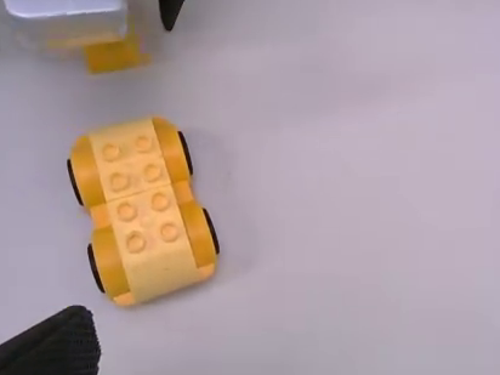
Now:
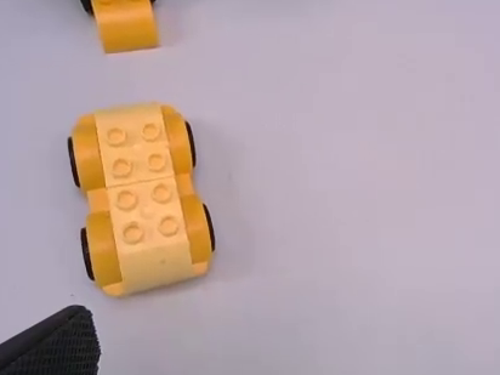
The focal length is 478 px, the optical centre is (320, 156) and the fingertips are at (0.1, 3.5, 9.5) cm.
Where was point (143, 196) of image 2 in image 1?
[141, 206]
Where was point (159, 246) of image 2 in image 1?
[162, 253]
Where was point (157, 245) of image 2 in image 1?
[159, 252]
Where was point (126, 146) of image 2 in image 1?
[121, 160]
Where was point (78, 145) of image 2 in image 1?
[77, 165]
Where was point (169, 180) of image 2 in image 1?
[165, 188]
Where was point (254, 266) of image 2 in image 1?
[258, 266]
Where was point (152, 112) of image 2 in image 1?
[143, 124]
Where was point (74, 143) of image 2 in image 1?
[73, 164]
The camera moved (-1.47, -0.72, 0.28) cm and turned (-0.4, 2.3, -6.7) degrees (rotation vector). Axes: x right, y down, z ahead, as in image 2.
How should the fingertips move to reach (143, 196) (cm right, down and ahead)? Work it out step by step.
Match in image 1: (141, 206)
Lens distortion: small
Without the rotation = (141, 206) rotated by (0.4, -2.3, 6.7) degrees = (114, 181)
Shift in x = 114 − 143 = -29 px
Pixels from centre = 114 − 320 = -206 px
Depth = (focal length × move right − pixels from centre × move ahead) ÷ shift = (478 × (-1.47) − (-206) × 0.28) ÷ (-29) = (-702.66 − (-57.68)) ÷ (-29) = -644.98 ÷ (-29) = 22.2 cm
Right of the camera = (x − centre x) × depth ÷ focal length = (143 − 320) × 22.2 ÷ 478 = -8.2 cm
Down from the camera = (y − centre y) × depth ÷ focal length = (196 − 156) × 22.2 ÷ 478 = 1.9 cm
From the fingertips = (right, down, depth) − fingertips = (-8.2, 1.9, 22.2) − (0.1, 3.5, 9.5) = (-8.3, -1.6, 12.7) cm
If I closed now, would that point be between the fingertips? no
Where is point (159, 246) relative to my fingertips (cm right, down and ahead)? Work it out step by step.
Match in image 1: (162, 253)
Lens distortion: small
Without the rotation = (162, 253) rotated by (0.4, -2.3, 6.7) degrees = (130, 230)
Shift in x = 130 − 159 = -29 px
Pixels from centre = 130 − 320 = -190 px
Depth = (focal length × move right − pixels from centre × move ahead) ÷ shift = (478 × (-1.47) − (-190) × 0.28) ÷ (-29) = (-702.66 − (-53.2)) ÷ (-29) = -649.46 ÷ (-29) = 22.4 cm
Right of the camera = (x − centre x) × depth ÷ focal length = (159 − 320) × 22.4 ÷ 478 = -7.5 cm
Down from the camera = (y − centre y) × depth ÷ focal length = (246 − 156) × 22.4 ÷ 478 = 4.2 cm
From the fingertips = (right, down, depth) − fingertips = (-7.5, 4.2, 22.4) − (0.1, 3.5, 9.5) = (-7.6, 0.7, 12.9) cm
If I closed now, would that point be between the fingertips? no
